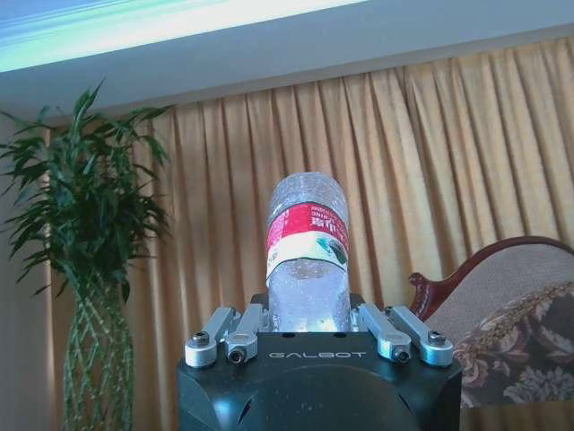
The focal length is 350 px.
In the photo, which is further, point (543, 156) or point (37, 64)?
point (543, 156)

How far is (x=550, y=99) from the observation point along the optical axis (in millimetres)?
2303

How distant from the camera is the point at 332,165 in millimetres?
2382

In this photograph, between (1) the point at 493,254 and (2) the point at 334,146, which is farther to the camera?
(2) the point at 334,146

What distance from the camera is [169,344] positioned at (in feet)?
7.63

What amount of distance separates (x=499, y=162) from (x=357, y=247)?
1.09 m

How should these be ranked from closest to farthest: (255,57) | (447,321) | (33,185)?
(447,321), (255,57), (33,185)

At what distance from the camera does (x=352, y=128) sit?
2410mm

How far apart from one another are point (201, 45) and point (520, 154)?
6.795 feet

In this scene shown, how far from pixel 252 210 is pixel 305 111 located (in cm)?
78.0

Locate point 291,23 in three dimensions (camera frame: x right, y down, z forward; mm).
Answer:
(15, -969, 1736)

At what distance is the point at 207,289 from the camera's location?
7.787ft

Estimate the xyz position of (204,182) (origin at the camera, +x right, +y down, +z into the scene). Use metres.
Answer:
(-0.586, -0.260, 2.468)

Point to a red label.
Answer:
[307,254]

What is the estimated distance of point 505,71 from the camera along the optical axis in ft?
7.76

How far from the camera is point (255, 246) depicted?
2.38 meters

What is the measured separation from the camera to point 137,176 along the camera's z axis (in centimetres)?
248.3

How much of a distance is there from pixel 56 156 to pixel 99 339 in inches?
35.66
